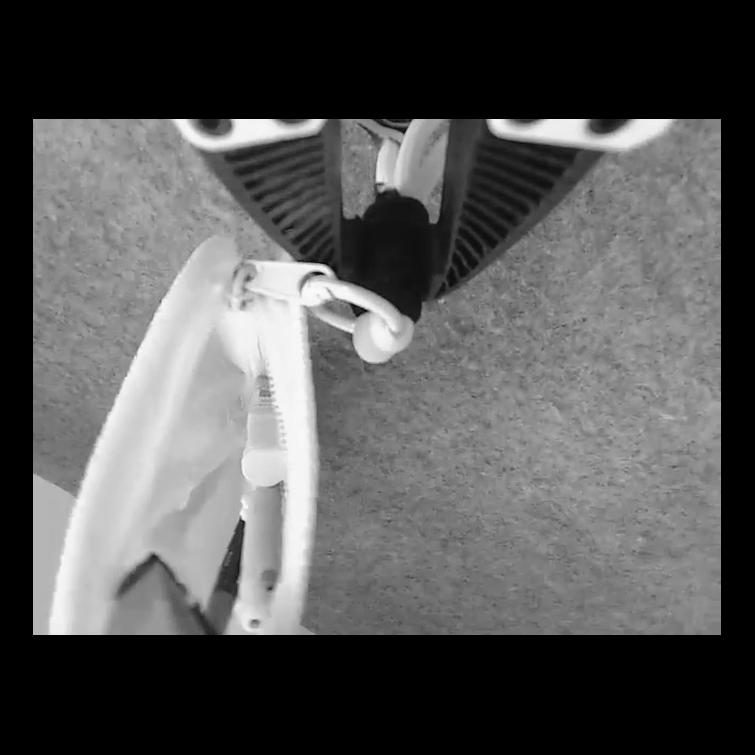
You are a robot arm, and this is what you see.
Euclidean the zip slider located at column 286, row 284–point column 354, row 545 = 0.315 metres
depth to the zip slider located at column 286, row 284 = 0.117 metres
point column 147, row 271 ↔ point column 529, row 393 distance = 0.223 metres
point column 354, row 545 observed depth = 0.389 metres
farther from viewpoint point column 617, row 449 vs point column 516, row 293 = point column 617, row 449
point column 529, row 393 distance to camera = 0.275 metres
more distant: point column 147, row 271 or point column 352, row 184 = point column 147, row 271
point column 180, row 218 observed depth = 0.244 metres
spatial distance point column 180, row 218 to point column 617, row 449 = 0.276 metres
